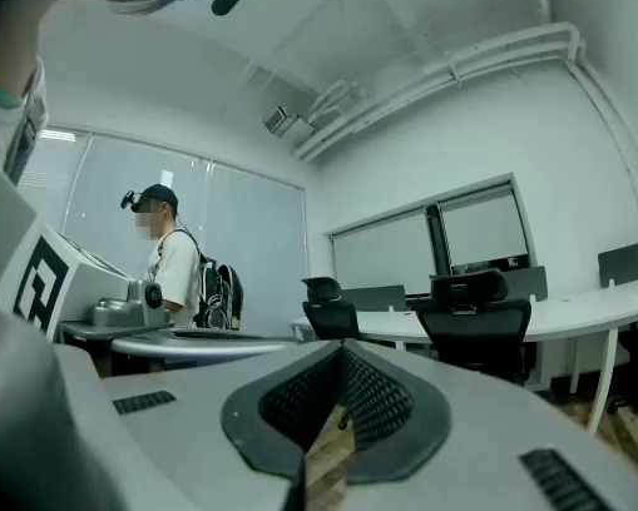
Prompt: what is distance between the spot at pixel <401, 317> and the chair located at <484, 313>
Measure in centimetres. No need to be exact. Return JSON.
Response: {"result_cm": 87}

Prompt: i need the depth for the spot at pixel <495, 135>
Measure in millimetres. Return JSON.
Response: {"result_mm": 990}

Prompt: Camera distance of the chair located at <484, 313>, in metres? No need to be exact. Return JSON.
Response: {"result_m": 0.55}

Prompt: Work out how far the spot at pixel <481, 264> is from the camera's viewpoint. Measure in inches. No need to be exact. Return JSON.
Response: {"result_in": 49}

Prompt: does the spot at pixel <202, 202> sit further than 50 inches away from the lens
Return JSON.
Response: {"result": true}

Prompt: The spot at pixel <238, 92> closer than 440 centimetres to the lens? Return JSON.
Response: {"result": true}

